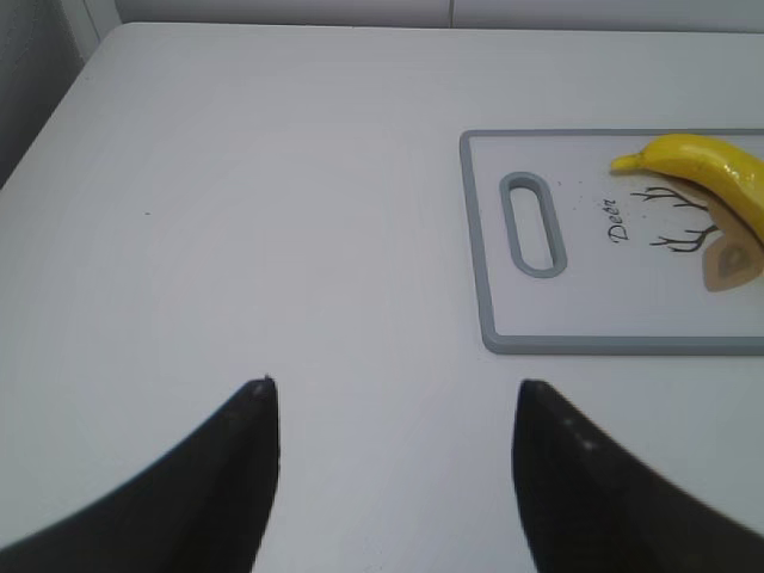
Input: How far would my fingertips travel in a straight line to get to the cutting board near (501, 310), in mm?
Output: 293 mm
